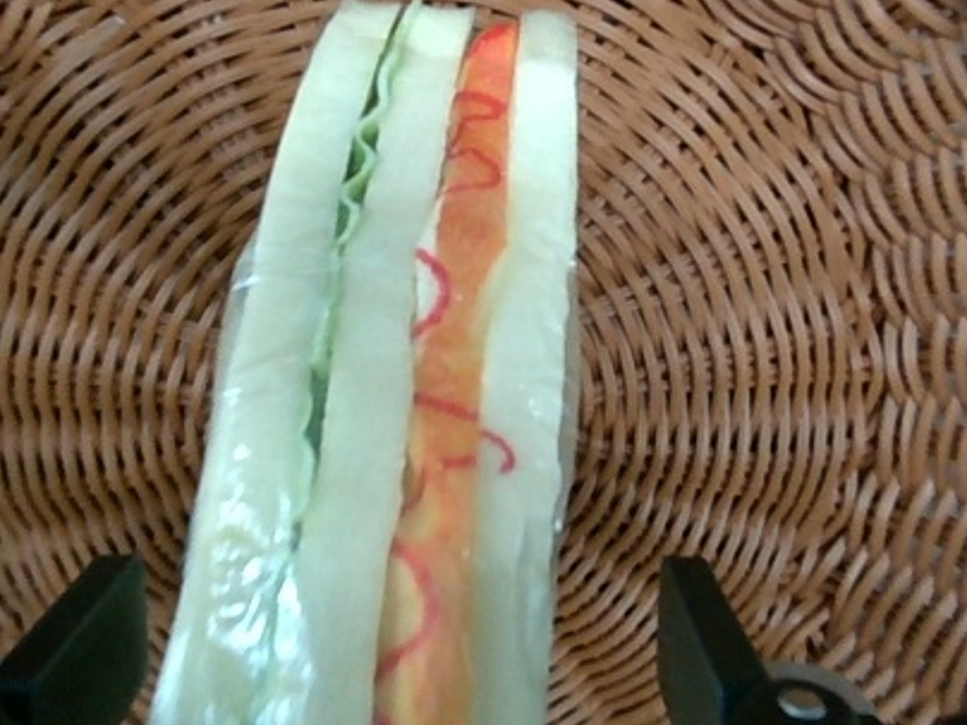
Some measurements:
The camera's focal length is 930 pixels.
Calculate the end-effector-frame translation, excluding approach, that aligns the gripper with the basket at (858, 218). Centering the claw on the basket at (858, 218) means moving it 9.7 cm to the right and 5.8 cm up.
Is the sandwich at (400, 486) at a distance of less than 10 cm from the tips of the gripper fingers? yep
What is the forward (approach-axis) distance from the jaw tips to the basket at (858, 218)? The along-axis distance from the fingertips to the basket at (858, 218) works out to 5.2 cm.
